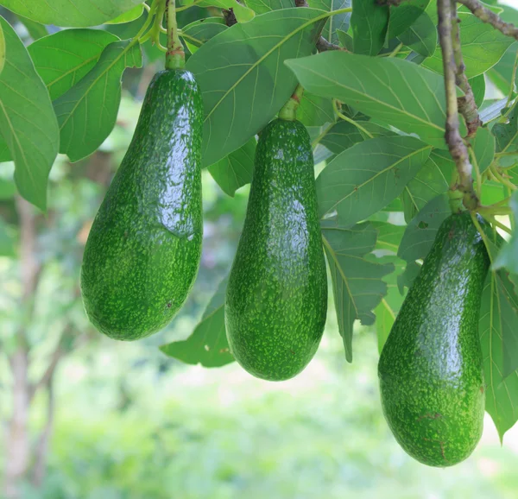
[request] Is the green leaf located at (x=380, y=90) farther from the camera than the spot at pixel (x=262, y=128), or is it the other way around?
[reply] spot at pixel (x=262, y=128)
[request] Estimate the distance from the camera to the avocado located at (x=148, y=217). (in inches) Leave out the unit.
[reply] 23
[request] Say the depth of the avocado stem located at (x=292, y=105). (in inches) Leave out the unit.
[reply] 26
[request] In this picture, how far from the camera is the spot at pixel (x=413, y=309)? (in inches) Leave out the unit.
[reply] 24
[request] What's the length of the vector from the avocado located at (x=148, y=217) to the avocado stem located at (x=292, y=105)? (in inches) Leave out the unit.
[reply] 6
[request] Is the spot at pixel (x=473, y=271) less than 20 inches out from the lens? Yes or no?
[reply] no
